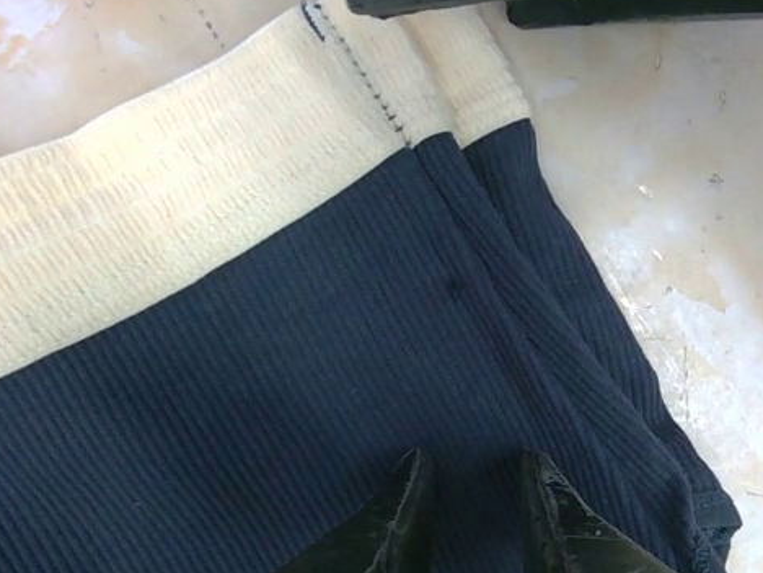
If the camera rolled a half turn around its lens axis, which side of the image would the cloth @ column 131, row 338 be on, right or left?
Right.
Should someone behind the camera, looking the same way, grab the cloth @ column 131, row 338 with their right or left hand if they want to reach across their body?
Right.
